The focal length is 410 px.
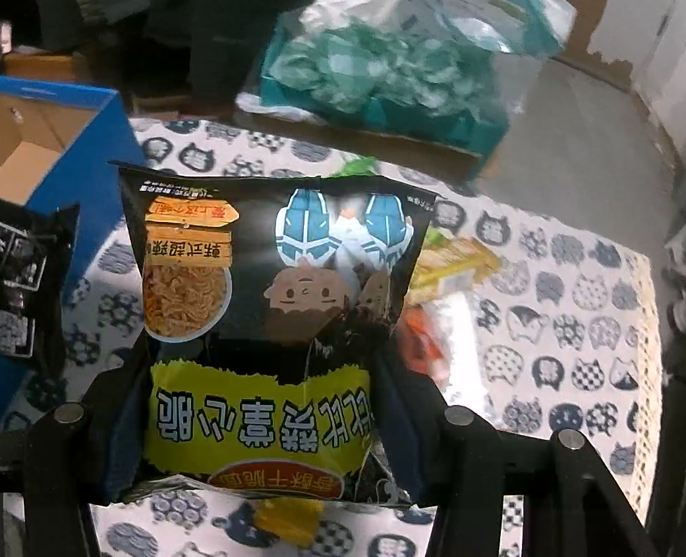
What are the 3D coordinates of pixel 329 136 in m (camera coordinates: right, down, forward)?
(-0.014, -0.192, 0.530)

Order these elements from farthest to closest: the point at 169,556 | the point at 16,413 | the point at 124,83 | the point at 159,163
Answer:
the point at 124,83 → the point at 159,163 → the point at 16,413 → the point at 169,556

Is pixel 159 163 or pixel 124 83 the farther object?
pixel 124 83

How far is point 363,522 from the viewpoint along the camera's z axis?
0.880ft

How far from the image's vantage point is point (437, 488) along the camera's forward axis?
0.071 meters

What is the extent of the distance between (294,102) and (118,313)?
344 millimetres

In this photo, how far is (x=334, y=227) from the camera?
9.9 centimetres

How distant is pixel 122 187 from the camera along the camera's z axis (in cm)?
9.8

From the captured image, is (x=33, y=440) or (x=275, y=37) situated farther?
(x=275, y=37)

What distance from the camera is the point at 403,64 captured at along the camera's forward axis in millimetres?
446

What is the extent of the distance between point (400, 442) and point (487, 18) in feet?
1.524

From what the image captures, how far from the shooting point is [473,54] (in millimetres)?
413

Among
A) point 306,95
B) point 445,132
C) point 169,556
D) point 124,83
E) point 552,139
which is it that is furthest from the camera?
point 552,139

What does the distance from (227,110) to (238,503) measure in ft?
1.617

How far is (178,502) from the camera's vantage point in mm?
247

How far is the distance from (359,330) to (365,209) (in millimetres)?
30

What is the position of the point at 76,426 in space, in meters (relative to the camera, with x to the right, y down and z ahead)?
(-0.052, 0.032, 0.066)

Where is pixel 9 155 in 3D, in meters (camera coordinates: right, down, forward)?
(-0.406, -0.146, 0.359)

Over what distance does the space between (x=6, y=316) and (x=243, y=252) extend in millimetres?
125

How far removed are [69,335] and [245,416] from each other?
10.95 inches

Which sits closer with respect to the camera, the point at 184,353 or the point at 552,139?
the point at 184,353

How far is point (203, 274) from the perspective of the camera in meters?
0.090

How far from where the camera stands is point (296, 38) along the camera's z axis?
52.1 centimetres
